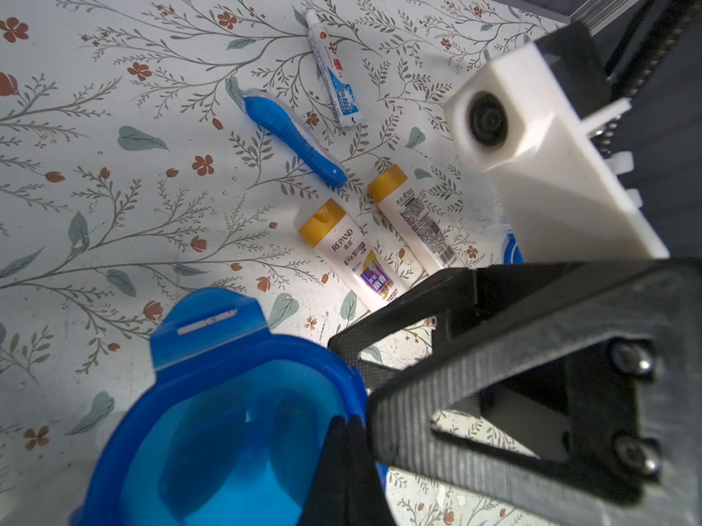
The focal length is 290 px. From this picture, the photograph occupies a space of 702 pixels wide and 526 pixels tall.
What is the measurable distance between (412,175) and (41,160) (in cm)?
30.0

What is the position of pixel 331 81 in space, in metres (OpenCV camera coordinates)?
(-0.019, -0.162, 0.280)

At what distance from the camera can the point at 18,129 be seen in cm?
18.6

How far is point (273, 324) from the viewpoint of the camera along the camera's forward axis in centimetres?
23.3

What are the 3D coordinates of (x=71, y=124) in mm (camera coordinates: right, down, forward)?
(-195, -90, 198)

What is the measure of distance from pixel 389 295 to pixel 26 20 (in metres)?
0.321

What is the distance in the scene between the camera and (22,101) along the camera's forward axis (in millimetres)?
189

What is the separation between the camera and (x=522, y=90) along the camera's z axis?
87 millimetres

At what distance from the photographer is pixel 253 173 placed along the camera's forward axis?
246 mm

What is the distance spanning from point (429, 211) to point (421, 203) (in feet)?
0.035

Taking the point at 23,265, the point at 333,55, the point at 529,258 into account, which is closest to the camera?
the point at 529,258

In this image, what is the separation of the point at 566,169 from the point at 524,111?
0.070 ft

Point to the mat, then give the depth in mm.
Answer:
(59, 228), 187 mm

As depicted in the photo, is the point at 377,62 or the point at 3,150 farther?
the point at 377,62

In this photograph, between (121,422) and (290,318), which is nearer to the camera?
(121,422)

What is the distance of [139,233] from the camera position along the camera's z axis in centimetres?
20.5

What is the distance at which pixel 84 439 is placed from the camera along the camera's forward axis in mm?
176

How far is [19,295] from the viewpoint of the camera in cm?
17.4
